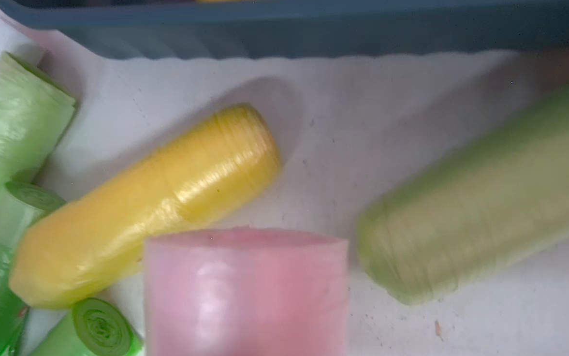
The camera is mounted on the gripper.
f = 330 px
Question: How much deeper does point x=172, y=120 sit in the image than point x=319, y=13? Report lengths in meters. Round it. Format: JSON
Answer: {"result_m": 0.08}

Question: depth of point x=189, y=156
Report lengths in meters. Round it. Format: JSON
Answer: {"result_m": 0.16}

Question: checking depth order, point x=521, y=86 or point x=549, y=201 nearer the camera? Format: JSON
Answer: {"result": "point x=549, y=201"}

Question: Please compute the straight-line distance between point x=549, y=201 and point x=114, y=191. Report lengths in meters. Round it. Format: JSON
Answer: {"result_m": 0.19}

